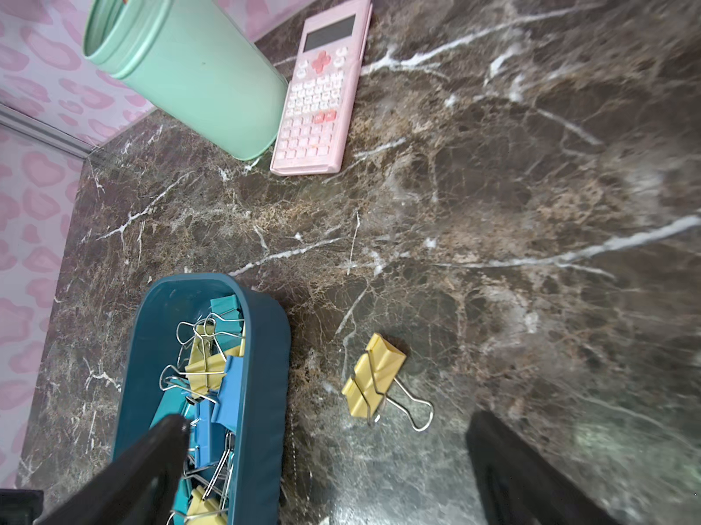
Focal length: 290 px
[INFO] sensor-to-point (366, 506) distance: 20.7 cm.
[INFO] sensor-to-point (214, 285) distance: 25.8 cm.
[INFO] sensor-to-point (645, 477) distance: 15.5 cm.
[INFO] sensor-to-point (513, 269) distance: 19.6 cm.
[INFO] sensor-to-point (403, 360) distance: 20.9 cm.
